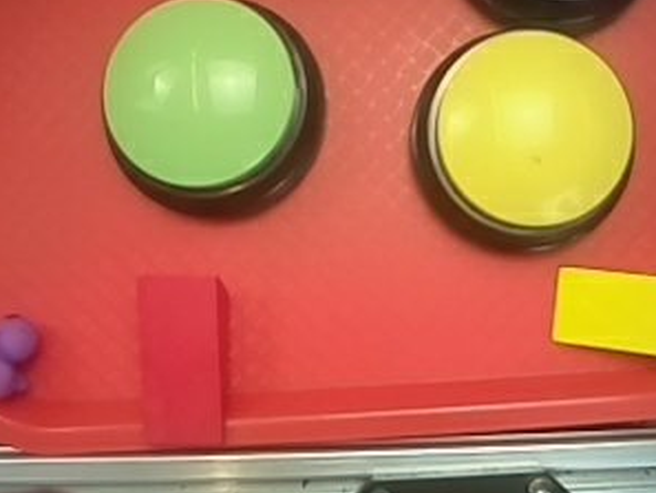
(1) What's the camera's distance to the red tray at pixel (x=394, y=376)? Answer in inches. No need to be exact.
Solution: 11 in
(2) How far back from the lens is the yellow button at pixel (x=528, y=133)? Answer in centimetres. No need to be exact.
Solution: 26 cm
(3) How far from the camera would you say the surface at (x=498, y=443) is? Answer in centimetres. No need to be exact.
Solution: 28 cm
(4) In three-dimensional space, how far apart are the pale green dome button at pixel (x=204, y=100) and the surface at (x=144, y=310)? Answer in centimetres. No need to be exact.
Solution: 8 cm
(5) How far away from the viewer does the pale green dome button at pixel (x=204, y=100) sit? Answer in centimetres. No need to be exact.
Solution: 27 cm
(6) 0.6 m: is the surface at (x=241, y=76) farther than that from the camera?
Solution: No
